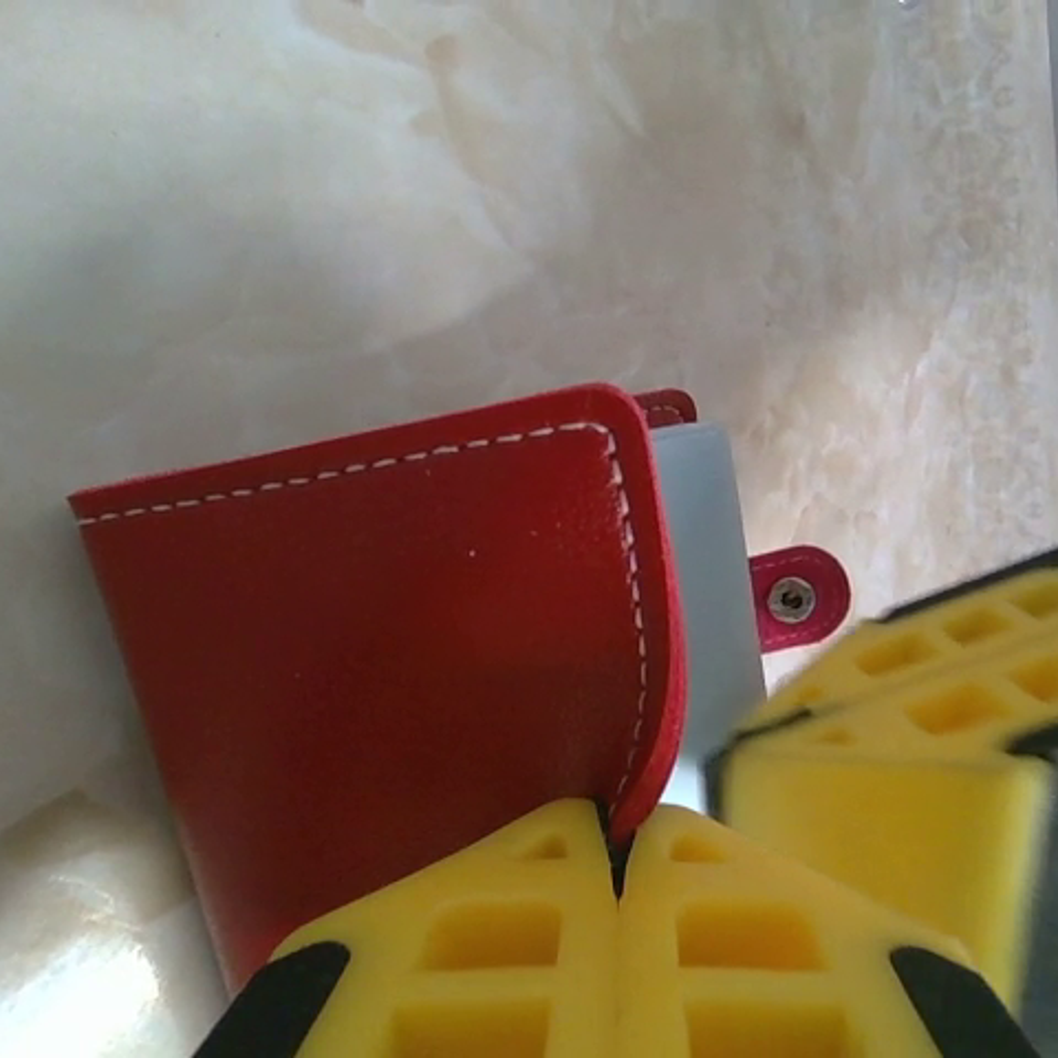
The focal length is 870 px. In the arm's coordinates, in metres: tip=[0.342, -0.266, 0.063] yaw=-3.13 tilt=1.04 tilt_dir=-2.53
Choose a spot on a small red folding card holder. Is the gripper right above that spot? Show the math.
Small red folding card holder: at (402, 638)
Spot straight below the gripper: (338, 788)
Offset right in the picture ≈ -0.018 m (measured parallel to the ground, though from here the point appears right of the landing spot)
Offset up in the picture ≈ 0.024 m
Picture right, in the arm's axes = (cos(yaw), sin(yaw)) = (cos(-3.13), sin(-3.13)) = (-1.000, -0.012)
Picture up, in the arm's axes = (-sin(yaw), cos(yaw)) = (0.012, -1.000)
Move = offset right × picture right + offset up × picture up = -0.018 × (-1.000, -0.012) + 0.024 × (0.012, -1.000) = (0.018, -0.024) m
Goal = tip + move = (0.342, -0.266) + (0.018, -0.024) = (0.360, -0.290) m
Length of the move = √(0.018² + (-0.024)²) = 0.030 m
Lined up (within 0.02 m)? 0.030 ≥ 0.02, so no
